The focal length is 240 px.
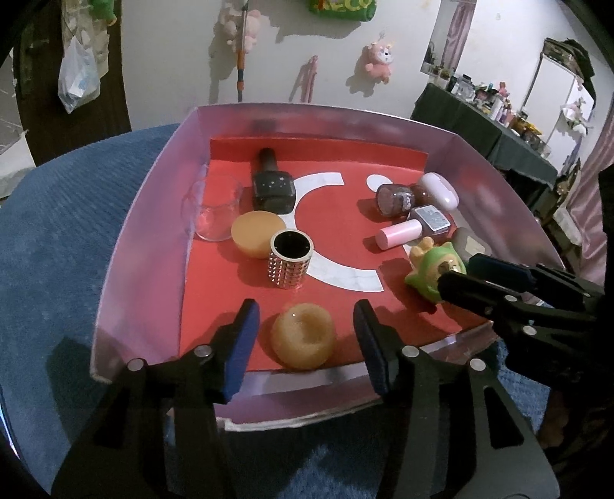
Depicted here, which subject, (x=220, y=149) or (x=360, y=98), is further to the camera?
(x=360, y=98)

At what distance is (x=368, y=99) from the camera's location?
1.227 metres

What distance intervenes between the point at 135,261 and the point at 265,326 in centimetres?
8.0

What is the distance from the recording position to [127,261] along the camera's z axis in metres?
0.080

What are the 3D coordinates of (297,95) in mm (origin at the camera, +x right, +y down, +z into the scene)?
(-43, -849, 1156)

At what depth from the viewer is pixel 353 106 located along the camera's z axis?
125.9 cm

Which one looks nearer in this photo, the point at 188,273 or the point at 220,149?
the point at 188,273

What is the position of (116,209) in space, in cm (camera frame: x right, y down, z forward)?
(-18.1, -3.4, 17.2)

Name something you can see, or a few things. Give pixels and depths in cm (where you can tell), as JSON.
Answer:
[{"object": "studded gold cylinder", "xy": [289, 260], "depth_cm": 12.9}, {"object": "dark bottle", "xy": [272, 184], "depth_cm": 18.4}, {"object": "blue cushion", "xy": [58, 237]}, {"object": "clear glass", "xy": [212, 209]}, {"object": "amber puck", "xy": [255, 232], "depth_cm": 15.7}, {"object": "pink-walled box", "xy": [127, 245], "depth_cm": 8.1}]

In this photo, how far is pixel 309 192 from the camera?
0.217 m

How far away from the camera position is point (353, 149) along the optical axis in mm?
242

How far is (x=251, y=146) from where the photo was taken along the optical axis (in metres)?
0.217

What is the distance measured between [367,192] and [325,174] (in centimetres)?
4.7

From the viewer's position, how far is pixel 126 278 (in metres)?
0.077

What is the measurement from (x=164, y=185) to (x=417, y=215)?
0.198 meters

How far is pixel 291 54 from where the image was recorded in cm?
94.7

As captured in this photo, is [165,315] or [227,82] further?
[227,82]

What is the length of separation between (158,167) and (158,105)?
1.373 meters
